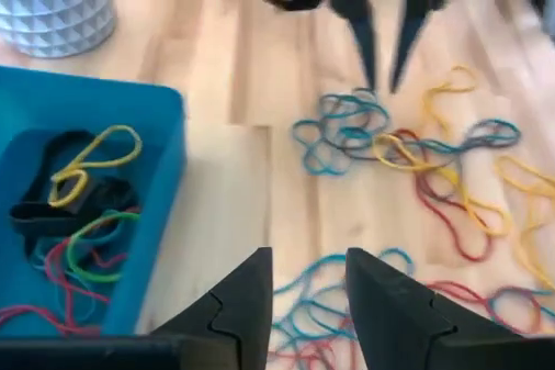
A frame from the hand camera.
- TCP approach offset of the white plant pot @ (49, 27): 0.30m
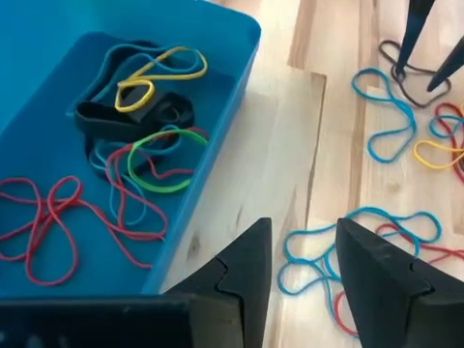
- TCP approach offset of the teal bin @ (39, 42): 0.19m
